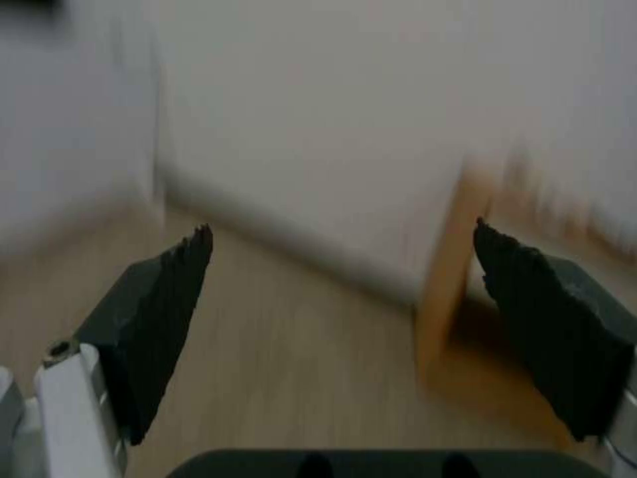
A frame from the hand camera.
Prompt: Estimate depth: the floor at (305, 338).
Response: about 903mm

Prompt: Compare the depth of the point at (472, 443) and the point at (419, 313). Which is farther?
Response: the point at (419, 313)

Prompt: Based on this photo, what's the distance between the point at (582, 93) and the point at (58, 101)?
Response: about 1341mm

Prompt: Give me the depth of the point at (397, 224).
Response: about 1037mm

Prompt: The point at (582, 93): more than 2000mm from the lens or not? (Y/N)
Response: N

Prompt: The point at (138, 20) or the point at (57, 116): which one is farther away from the camera?
Response: the point at (138, 20)

